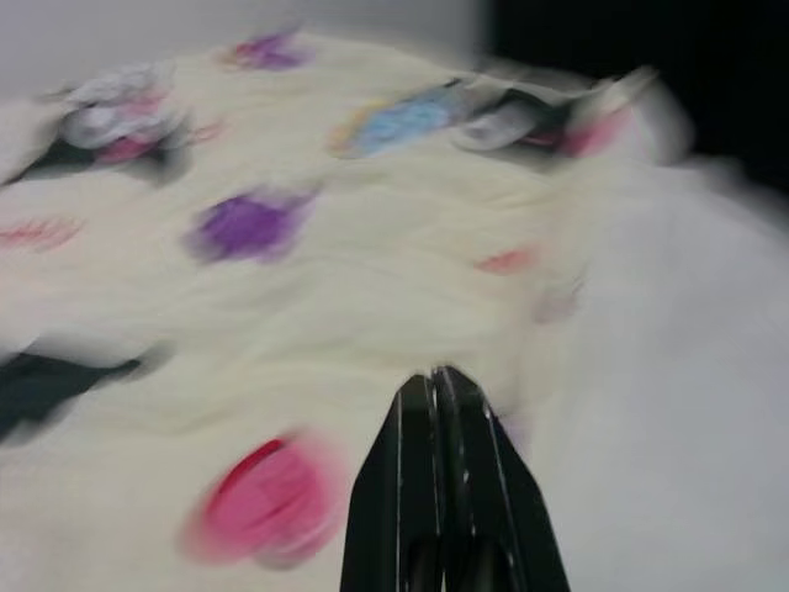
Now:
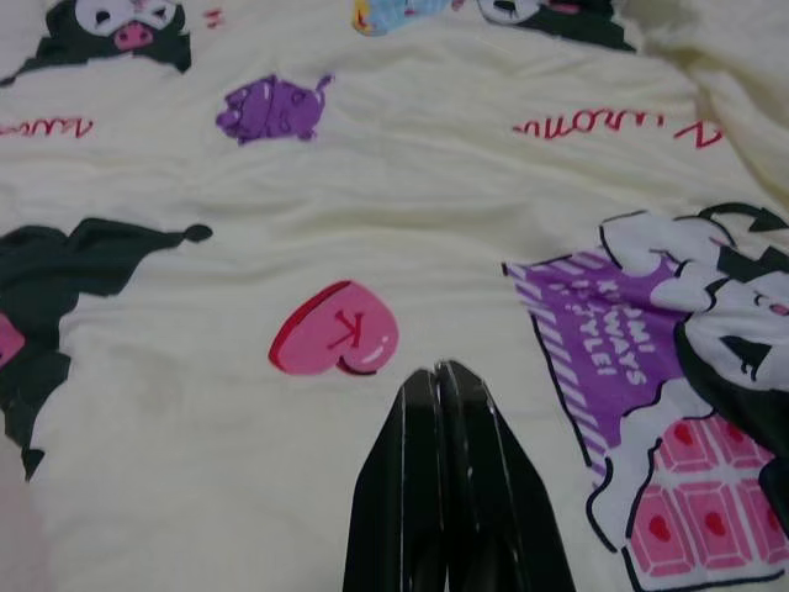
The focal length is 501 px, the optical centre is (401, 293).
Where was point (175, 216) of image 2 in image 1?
[126, 343]
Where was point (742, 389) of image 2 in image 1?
out of view
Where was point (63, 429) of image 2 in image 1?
out of view
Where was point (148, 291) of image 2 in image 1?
[74, 437]
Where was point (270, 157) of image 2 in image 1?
[231, 281]
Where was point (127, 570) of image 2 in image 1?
out of view
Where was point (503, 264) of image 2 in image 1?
hidden
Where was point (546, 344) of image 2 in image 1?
hidden
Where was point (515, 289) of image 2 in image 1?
hidden
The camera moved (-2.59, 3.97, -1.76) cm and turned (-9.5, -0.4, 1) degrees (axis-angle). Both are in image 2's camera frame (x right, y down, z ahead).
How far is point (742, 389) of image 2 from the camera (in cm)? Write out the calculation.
Same point in image 1: out of view, so can't triangulate
Depth ≈ 23.8 cm
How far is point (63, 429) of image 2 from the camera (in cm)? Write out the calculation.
Same point in image 1: out of view, so can't triangulate
Depth ≈ 25.9 cm
